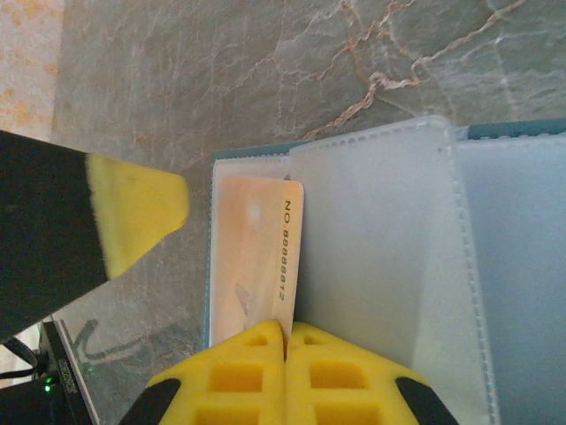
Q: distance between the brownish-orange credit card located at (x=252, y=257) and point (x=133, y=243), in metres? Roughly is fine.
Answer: 0.04
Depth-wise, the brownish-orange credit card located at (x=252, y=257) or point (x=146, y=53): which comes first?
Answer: brownish-orange credit card located at (x=252, y=257)
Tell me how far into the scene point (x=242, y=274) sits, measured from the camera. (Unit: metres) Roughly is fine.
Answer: 0.11
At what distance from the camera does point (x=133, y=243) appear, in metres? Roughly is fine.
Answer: 0.10
